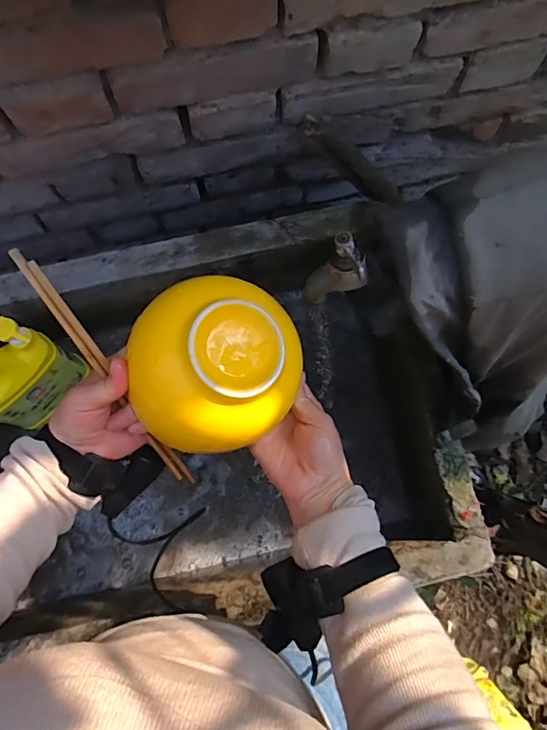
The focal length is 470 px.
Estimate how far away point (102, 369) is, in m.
0.395
